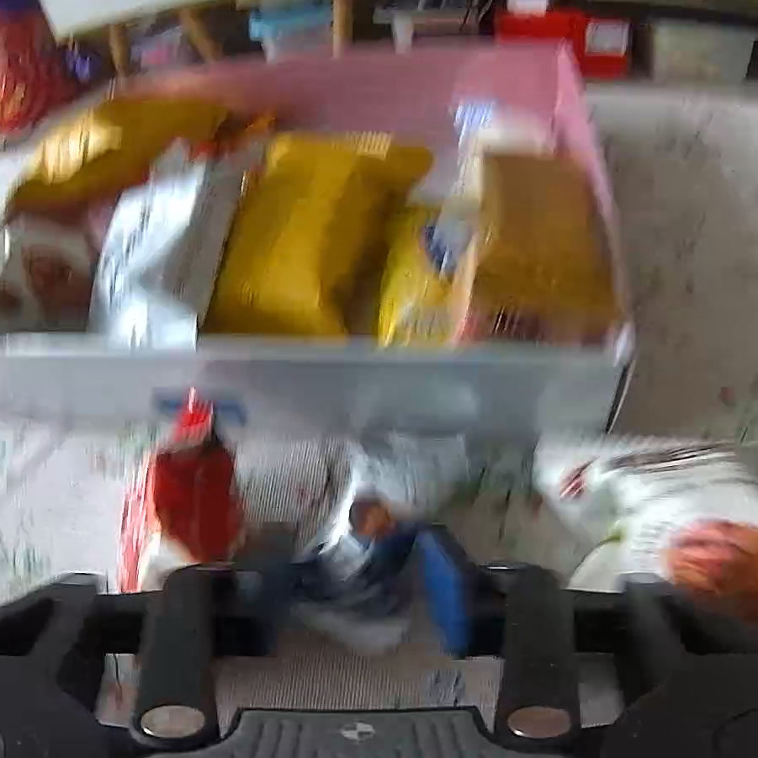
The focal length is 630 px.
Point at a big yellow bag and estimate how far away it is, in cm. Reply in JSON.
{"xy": [313, 218], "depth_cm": 20.6}
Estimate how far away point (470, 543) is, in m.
0.175
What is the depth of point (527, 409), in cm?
17.1
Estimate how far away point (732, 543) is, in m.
0.100
